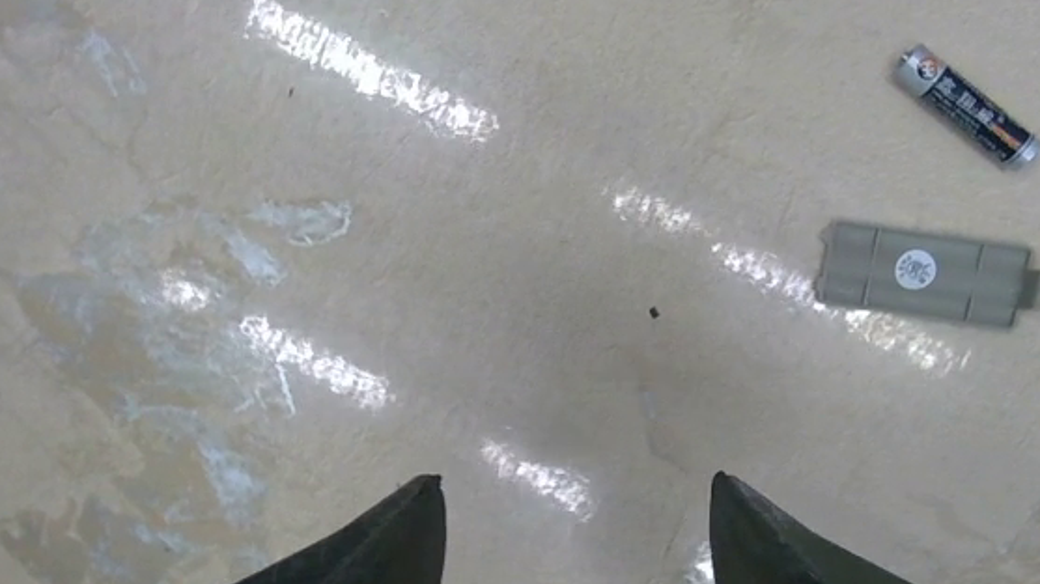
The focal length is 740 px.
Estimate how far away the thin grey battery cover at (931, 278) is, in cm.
20.4
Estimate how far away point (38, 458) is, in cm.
24.4
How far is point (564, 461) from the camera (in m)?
0.23
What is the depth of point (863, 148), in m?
0.20
